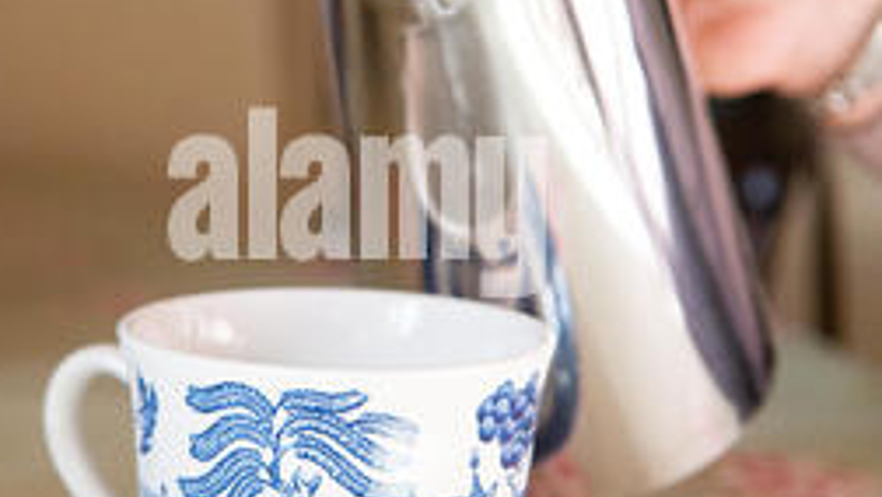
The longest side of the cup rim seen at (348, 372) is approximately 8.9 cm.
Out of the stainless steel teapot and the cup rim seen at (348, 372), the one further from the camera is the stainless steel teapot.
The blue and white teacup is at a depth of 50.5 cm.
